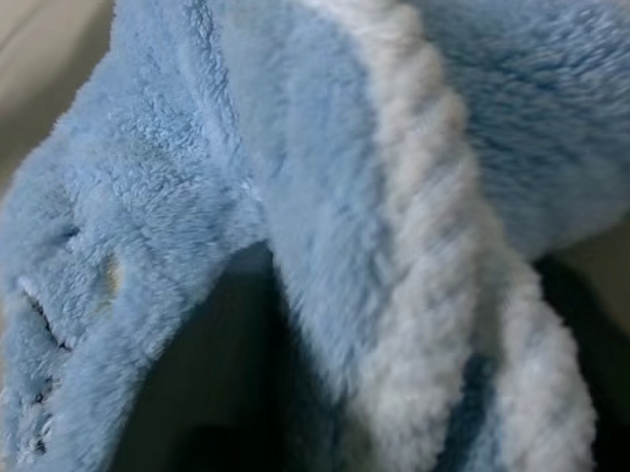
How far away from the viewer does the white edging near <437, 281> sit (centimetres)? 5.7 cm
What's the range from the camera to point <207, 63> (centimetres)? 9.7 cm
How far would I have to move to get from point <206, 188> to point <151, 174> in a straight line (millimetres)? 16 mm
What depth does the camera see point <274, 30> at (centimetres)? 7.5 cm
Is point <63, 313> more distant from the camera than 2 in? yes
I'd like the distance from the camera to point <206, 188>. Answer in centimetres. 9.9 cm
